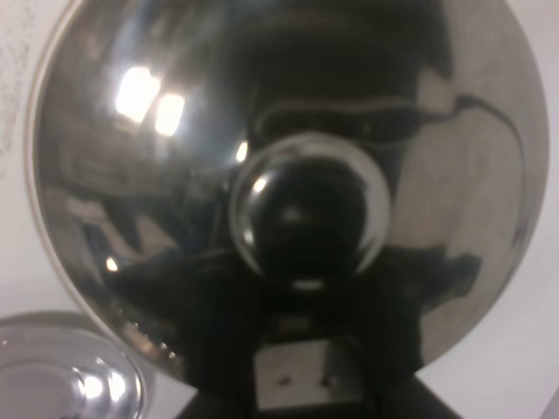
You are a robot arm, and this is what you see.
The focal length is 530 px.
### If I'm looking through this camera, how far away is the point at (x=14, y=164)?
about 18 centimeters

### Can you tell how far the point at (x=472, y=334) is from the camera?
about 33 centimeters

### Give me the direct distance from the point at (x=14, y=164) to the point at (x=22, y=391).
about 10 centimeters

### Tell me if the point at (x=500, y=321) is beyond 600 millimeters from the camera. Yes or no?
no

